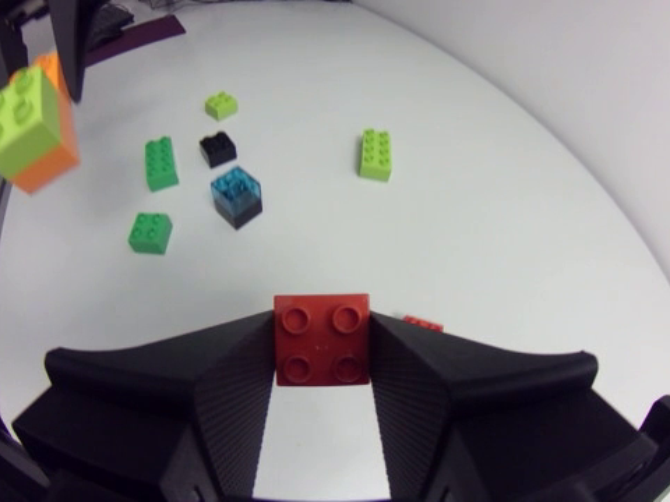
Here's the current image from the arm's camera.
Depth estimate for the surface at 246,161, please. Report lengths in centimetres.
32.0 centimetres
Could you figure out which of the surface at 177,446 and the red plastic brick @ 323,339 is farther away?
the red plastic brick @ 323,339
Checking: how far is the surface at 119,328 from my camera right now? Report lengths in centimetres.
20.8 centimetres
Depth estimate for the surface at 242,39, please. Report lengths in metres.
0.516 metres
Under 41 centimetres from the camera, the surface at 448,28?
no
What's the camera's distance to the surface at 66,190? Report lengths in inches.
10.7 inches
